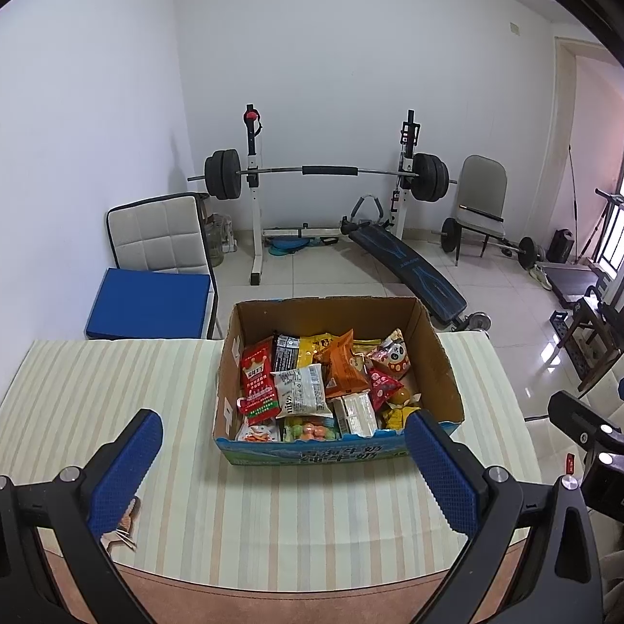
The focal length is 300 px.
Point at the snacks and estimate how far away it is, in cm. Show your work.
Position in the image: (304, 388)
Endpoints: (298, 368), (304, 414)
Apparent size = √((304 - 298)² + (414 - 368)²) = 46 px
True size ≈ 7.1 cm
Distance = focal length · true size / apparent size = 300 · 7.1 / 46 = 46.3 cm
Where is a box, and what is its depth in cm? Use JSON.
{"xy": [338, 448], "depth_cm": 35.1}
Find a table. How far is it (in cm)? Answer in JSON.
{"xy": [87, 383], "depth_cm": 52.9}
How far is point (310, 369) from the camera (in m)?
0.46
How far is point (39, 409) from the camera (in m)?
0.48
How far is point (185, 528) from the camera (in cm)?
34.2
